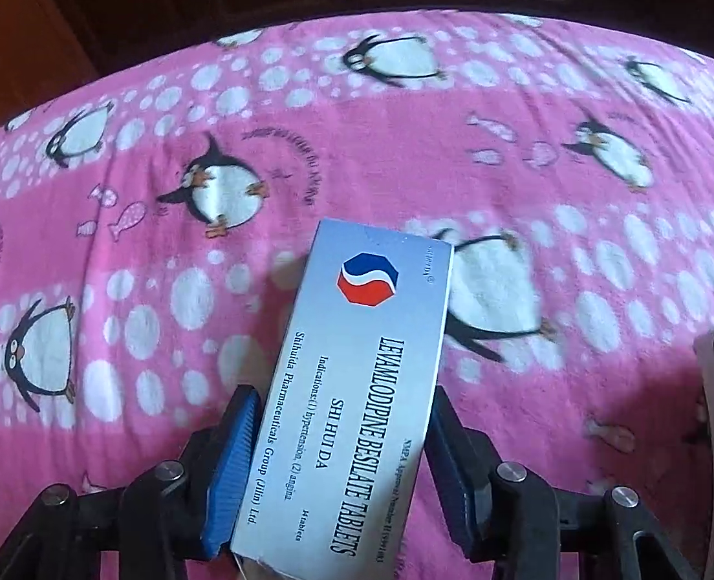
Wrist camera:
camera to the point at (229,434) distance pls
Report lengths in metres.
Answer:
0.090 m.
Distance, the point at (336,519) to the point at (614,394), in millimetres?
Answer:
106 mm.
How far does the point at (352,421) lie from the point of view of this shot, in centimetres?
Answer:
10.2 cm.
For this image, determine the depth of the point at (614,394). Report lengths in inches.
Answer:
4.8 in.
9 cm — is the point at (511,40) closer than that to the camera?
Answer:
Nope.
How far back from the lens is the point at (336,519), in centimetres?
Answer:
9.0 cm.
